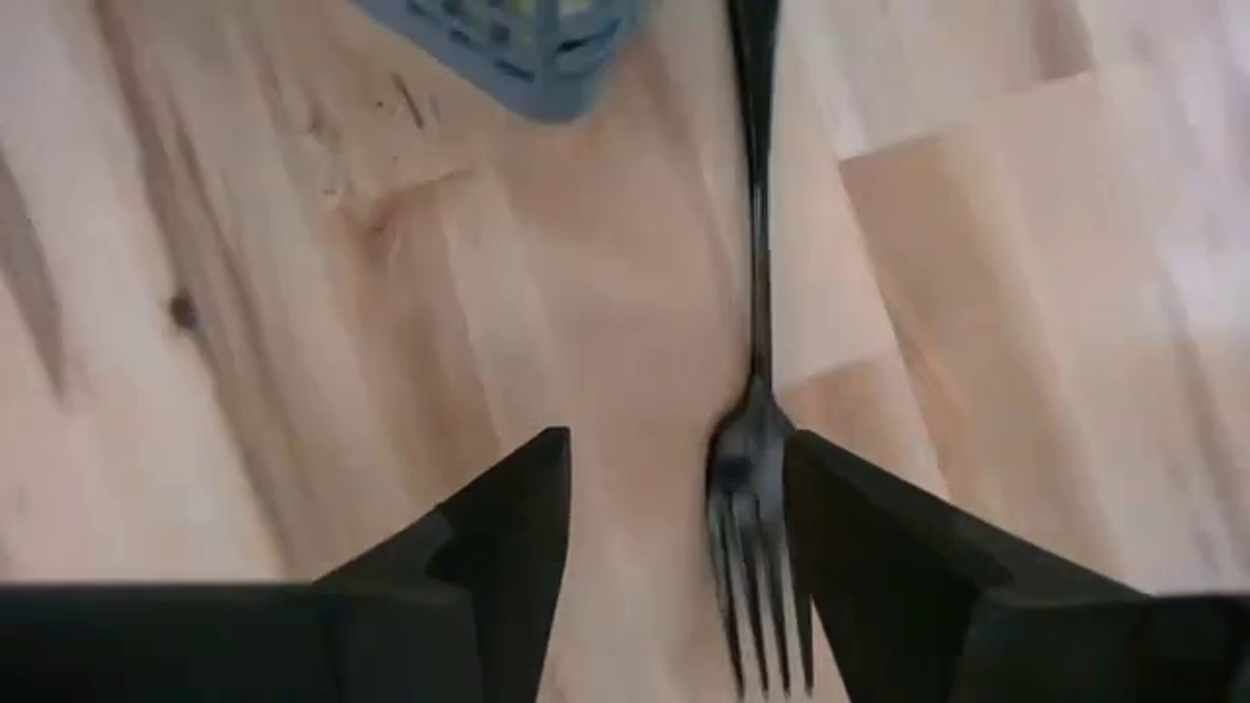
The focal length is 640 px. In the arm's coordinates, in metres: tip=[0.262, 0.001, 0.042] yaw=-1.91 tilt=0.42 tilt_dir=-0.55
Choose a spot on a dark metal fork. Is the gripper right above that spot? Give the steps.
Dark metal fork: at (752, 430)
Where the gripper would land: (642, 430)
Error right in the picture ≈ 0.030 m
Error up in the picture ≈ 0.000 m
Picture right, in the arm's axes = (cos(yaw), sin(yaw)) = (cos(-1.91), sin(-1.91)) = (-0.333, -0.943)
Picture up, in the arm's axes = (-sin(yaw), cos(yaw)) = (0.943, -0.333)
Move = error right × picture right + error up × picture up = 0.030 × (-0.333, -0.943) + 0.000 × (0.943, -0.333) = (-0.010, -0.028) m
New position = tip + move = (0.262, 0.001) + (-0.010, -0.028) = (0.252, -0.027) m
Length of the move = √((-0.010)² + (-0.028)²) = 0.030 m
Lined up (within 0.02 m)? 0.030 ≥ 0.02, so no
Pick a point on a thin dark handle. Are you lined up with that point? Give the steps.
Thin dark handle: at (756, 133)
Where the gripper would land: (642, 430)
Error right in the picture ≈ 0.030 m
Error up in the picture ≈ 0.080 m
Picture right, in the arm's axes = (cos(yaw), sin(yaw)) = (cos(-1.91), sin(-1.91)) = (-0.333, -0.943)
Picture up, in the arm's axes = (-sin(yaw), cos(yaw)) = (0.943, -0.333)
Move = error right × picture right + error up × picture up = 0.030 × (-0.333, -0.943) + 0.080 × (0.943, -0.333) = (0.065, -0.055) m
New position = tip + move = (0.262, 0.001) + (0.065, -0.055) = (0.327, -0.054) m
Length of the move = √(0.065² + (-0.055)²) = 0.085 m
Lined up (within 0.02 m)? 0.085 ≥ 0.02, so no
